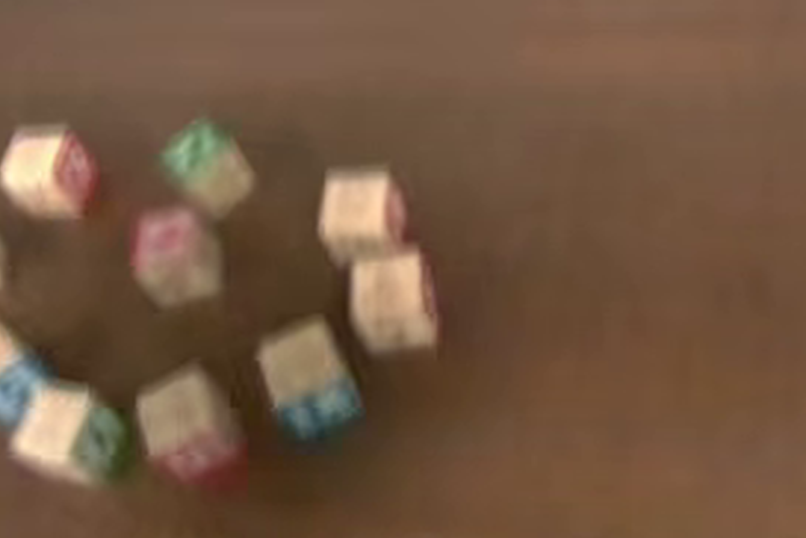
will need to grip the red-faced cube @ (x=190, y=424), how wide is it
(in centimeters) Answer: It measures about 4 centimeters.
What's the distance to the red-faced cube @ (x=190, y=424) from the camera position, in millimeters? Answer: About 397 millimeters from the camera.
